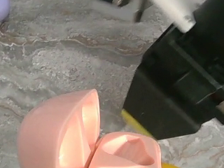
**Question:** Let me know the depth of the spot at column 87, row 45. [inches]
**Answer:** 11.8

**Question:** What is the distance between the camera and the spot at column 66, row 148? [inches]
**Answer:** 2.6

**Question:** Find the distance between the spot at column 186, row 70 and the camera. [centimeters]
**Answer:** 15.9

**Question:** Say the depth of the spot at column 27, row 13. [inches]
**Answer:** 11.8

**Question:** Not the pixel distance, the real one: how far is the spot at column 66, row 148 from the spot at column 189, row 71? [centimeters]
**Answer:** 11.0

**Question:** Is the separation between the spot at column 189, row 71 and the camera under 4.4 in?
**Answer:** no

